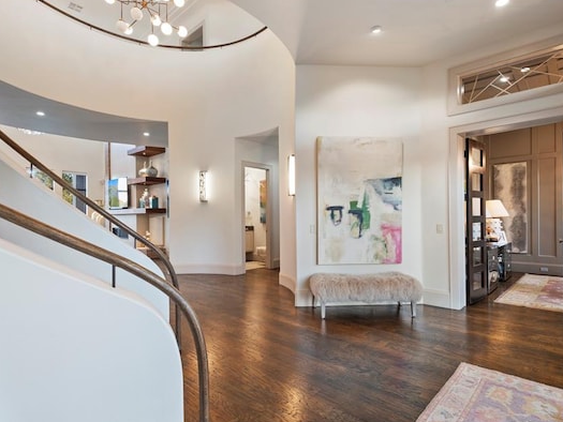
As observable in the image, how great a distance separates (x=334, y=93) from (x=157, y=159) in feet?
26.0

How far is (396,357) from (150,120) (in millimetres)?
6252

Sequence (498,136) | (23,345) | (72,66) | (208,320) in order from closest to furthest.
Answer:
(23,345), (208,320), (72,66), (498,136)

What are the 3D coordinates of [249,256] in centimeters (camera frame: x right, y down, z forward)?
(-90, 129, 860)

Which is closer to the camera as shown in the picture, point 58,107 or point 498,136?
point 58,107

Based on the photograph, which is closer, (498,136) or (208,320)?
(208,320)

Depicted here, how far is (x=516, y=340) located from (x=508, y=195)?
480 centimetres

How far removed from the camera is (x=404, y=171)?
4.28 m

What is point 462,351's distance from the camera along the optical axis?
2771 millimetres

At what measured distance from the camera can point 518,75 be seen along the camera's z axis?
366 cm

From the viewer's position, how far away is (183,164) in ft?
22.0

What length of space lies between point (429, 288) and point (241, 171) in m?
4.20

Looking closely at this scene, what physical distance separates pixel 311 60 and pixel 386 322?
3.56 meters

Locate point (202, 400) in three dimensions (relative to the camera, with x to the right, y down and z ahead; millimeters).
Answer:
(-373, 896, 1444)

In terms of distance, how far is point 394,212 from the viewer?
4.19 meters

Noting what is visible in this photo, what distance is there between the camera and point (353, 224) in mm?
4201

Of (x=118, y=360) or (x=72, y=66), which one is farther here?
(x=72, y=66)

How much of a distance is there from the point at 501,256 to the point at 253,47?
6.26m

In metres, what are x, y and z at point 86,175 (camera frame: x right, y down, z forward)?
(-6.99, -1.30, 11.07)

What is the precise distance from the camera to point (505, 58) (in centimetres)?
363

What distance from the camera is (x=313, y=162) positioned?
428cm

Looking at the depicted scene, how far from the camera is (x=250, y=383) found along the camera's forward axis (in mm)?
2314

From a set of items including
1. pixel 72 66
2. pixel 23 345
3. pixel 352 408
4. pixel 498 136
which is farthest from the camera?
pixel 498 136
